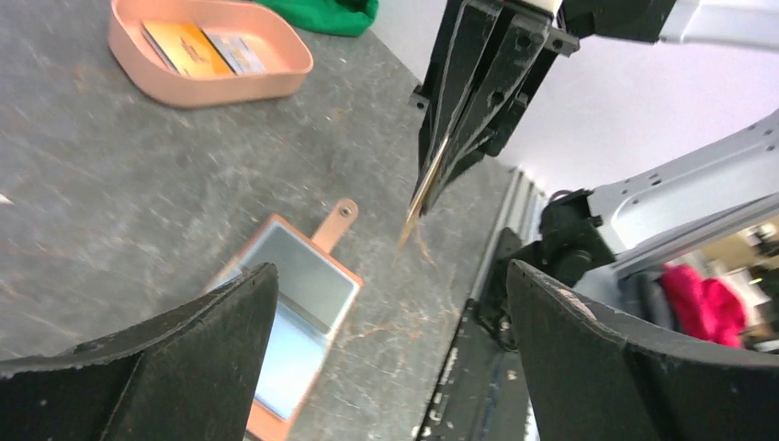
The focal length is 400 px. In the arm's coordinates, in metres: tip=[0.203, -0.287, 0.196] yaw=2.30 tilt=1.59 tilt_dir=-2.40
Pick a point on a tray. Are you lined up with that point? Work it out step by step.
Tray: pixel (242, 17)
Where the gripper would land if lowered vertically: (241, 399)
Offset right in the picture ≈ -0.105 m
Offset up in the picture ≈ 0.377 m
Picture right, in the arm's axes = (cos(yaw), sin(yaw)) = (cos(2.30), sin(2.30)) = (-0.666, 0.746)
Picture up, in the arm's axes = (-sin(yaw), cos(yaw)) = (-0.746, -0.666)
Move = offset right × picture right + offset up × picture up = -0.105 × (-0.666, 0.746) + 0.377 × (-0.746, -0.666) = (-0.211, -0.329) m
New position = tip + move = (0.203, -0.287) + (-0.211, -0.329) = (-0.008, -0.616) m
Length of the move = √((-0.211)² + (-0.329)²) = 0.391 m
Lined up (within 0.02 m)? 0.391 ≥ 0.02, so no
